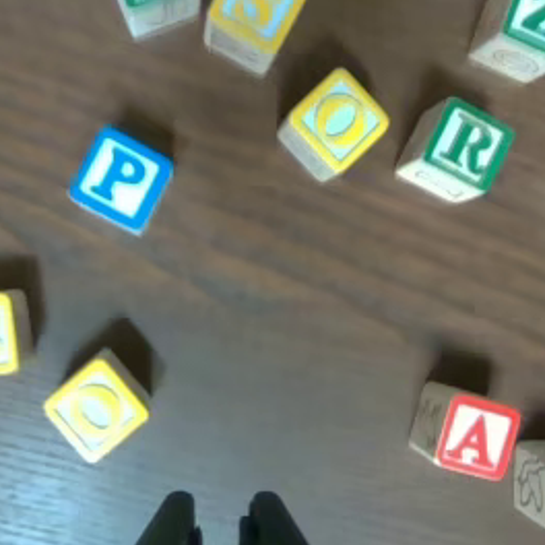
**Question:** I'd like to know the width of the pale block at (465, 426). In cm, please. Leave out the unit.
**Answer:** 3.9

